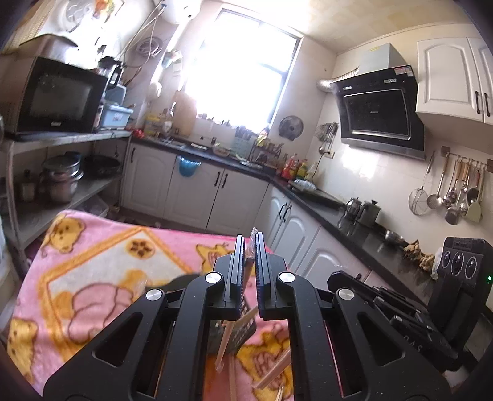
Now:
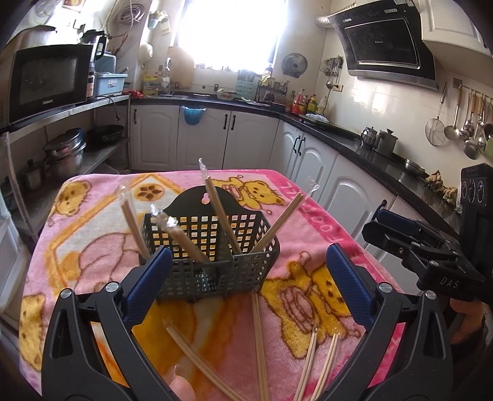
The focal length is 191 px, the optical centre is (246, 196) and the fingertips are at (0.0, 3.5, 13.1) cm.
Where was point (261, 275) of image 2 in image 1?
[238, 343]
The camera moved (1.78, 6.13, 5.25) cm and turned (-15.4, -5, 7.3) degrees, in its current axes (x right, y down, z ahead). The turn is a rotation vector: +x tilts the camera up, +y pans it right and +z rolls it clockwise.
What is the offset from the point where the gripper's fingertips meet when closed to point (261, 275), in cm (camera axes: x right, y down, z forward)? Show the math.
Match in image 1: (238, 343)
Lens distortion: too large to triangulate
Estimated depth ≈ 27.0 cm
Right of the camera ≈ 2.3 cm
Down from the camera ≈ 11.9 cm
Offset = (right, down, depth) - fingertips = (2.3, 11.9, 27.0) - (0.0, 3.5, 13.1) = (2.3, 8.4, 13.9) cm
Between the fingers? no
